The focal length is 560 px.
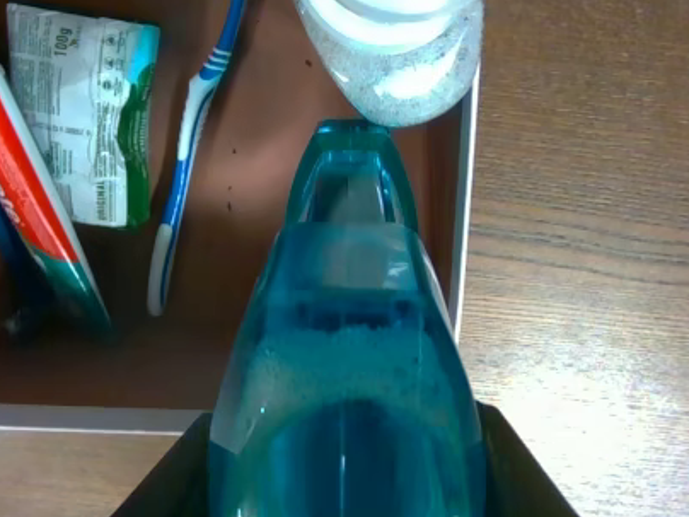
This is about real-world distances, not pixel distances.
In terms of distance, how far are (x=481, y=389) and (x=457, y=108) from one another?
0.179 m

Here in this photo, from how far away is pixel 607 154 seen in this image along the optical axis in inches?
10.12

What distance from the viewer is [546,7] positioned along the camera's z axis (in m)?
0.236

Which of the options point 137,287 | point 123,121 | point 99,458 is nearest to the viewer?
point 123,121

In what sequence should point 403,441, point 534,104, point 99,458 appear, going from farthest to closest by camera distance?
point 99,458
point 534,104
point 403,441

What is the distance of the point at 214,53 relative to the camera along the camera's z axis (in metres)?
0.222

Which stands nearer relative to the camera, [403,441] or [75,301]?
[403,441]

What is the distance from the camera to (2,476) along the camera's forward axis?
0.315 meters

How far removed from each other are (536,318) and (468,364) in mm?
42

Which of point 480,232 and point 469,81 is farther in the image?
point 480,232

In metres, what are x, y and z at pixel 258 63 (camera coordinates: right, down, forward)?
(-0.038, -0.086, 0.239)

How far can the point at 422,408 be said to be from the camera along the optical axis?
0.066 meters

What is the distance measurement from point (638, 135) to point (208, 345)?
0.222 metres

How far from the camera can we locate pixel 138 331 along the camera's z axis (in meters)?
0.271

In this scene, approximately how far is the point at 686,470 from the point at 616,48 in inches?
9.14

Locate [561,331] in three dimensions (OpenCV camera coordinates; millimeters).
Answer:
(110, 37, 287)

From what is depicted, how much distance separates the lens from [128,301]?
27.4 centimetres

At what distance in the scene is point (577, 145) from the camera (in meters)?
0.256

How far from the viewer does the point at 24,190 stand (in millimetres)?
208

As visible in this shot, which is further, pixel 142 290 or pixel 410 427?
pixel 142 290

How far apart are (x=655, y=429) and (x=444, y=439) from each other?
11.65 inches

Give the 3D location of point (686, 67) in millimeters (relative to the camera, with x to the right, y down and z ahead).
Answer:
(149, -84, 245)

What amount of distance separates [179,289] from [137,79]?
0.343ft
